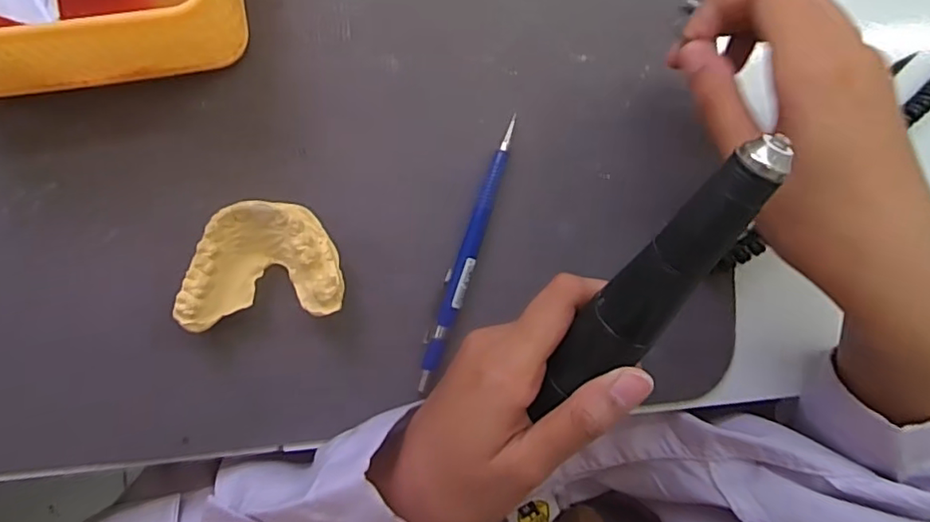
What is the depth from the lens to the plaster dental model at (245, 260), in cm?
26.2
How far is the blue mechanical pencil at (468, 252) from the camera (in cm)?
28.1
